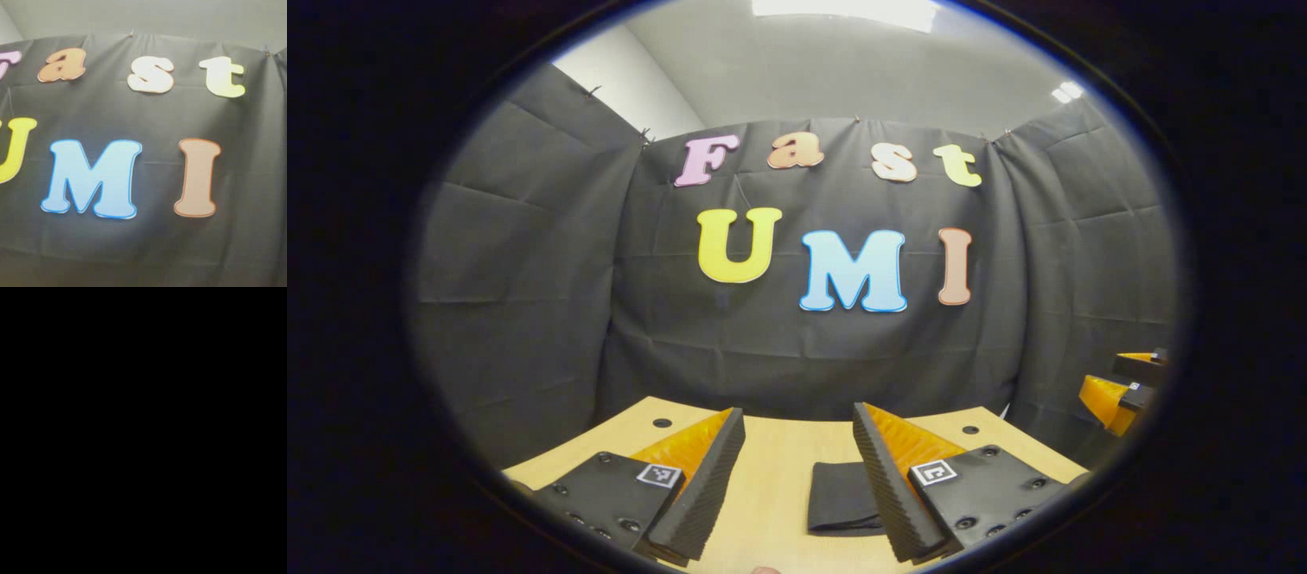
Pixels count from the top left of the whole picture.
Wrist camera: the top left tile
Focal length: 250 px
The surface at (191, 92) is at a depth of 103.1 cm.
In the real scene, the surface at (185, 157) and the surface at (31, 48) are separated by 106.0 cm, point to point.
The surface at (31, 48) sits 116.3 cm from the camera.
Between the surface at (100, 22) and the surface at (25, 191), the more distant from the lens is the surface at (100, 22).
